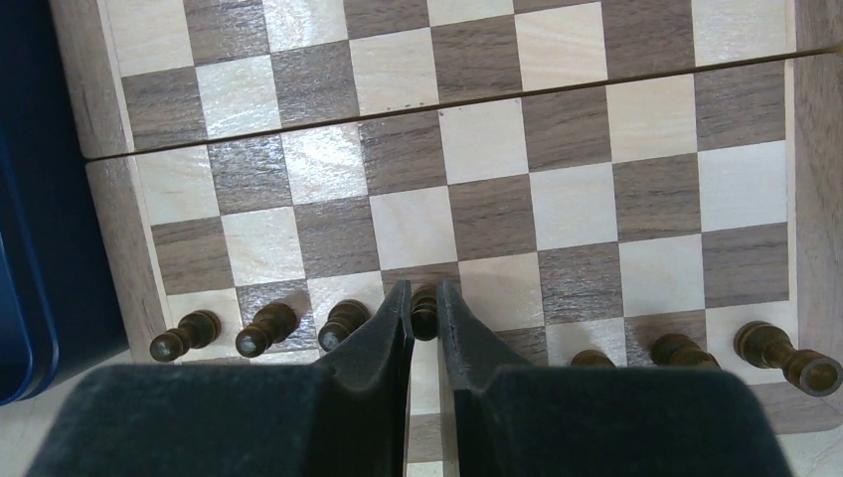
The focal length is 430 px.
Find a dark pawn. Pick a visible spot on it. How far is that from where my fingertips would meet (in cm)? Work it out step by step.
Where the fingertips would meet: at (424, 289), depth ≈ 15.0 cm
Dark pawn: at (194, 335), depth ≈ 16.7 cm
Ahead = object depth - fingertip depth = 16.7 - 15.0 = 1.7 cm
Right of the fingertips ≈ -9.0 cm
Down from the fingertips ≈ 2.0 cm
Distance = √(ahead² + right² + down²) = √(1.7² + (-9.0)² + 2.0²) = 9.4 cm
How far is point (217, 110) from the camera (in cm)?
16.6
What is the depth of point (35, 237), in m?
0.152
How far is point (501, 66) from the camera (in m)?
0.157
